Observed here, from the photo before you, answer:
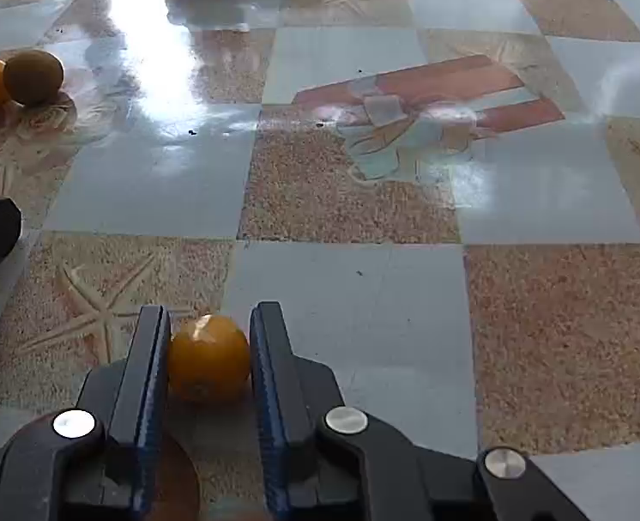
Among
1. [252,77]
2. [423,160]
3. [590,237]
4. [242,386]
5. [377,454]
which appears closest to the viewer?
[377,454]

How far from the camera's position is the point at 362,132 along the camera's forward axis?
0.183 metres

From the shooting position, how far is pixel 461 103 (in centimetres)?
19.2

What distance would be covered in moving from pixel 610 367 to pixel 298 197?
0.107m

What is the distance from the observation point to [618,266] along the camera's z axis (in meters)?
0.145

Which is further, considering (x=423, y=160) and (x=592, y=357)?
(x=423, y=160)

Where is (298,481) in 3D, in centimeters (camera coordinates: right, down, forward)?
(-0.2, 3.5, 7.8)

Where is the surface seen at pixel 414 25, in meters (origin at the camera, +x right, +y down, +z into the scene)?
(0.049, -0.109, 0.231)

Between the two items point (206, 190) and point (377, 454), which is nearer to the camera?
point (377, 454)

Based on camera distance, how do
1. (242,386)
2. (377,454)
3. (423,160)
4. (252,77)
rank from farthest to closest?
(252,77) > (423,160) > (242,386) > (377,454)

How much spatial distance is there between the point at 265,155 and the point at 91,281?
0.236 feet

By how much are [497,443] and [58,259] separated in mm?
135

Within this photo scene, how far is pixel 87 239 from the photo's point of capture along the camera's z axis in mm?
154

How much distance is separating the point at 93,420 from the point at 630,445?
123mm

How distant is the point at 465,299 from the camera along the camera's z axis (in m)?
0.141

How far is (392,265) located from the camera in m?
0.148

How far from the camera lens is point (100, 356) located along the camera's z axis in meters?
0.129

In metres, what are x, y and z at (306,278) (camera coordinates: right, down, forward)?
(-0.004, 0.005, 0.146)

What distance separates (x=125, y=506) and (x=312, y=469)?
0.029 m

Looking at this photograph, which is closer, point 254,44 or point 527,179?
point 527,179

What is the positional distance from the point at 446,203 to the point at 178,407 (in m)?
0.099

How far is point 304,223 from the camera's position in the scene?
0.518ft

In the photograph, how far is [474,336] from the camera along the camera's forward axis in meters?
0.134
